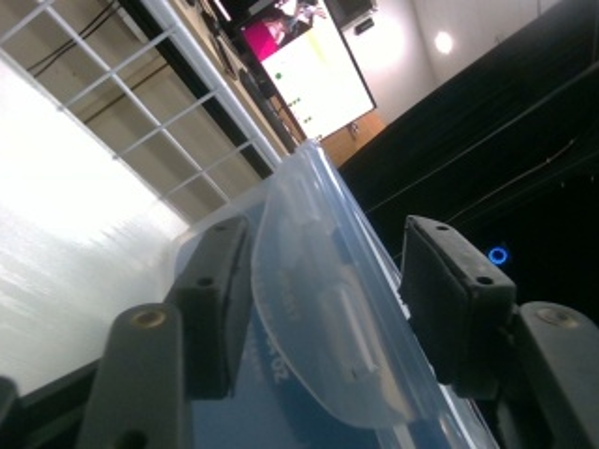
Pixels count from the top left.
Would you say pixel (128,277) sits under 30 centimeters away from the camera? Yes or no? yes
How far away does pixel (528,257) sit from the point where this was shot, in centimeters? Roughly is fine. 143 centimeters
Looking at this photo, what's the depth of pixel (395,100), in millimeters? 3527 millimeters
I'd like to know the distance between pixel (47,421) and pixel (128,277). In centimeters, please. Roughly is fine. 7 centimeters
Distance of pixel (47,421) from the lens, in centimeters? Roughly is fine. 6 centimeters
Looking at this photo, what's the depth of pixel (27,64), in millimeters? 1108 millimeters
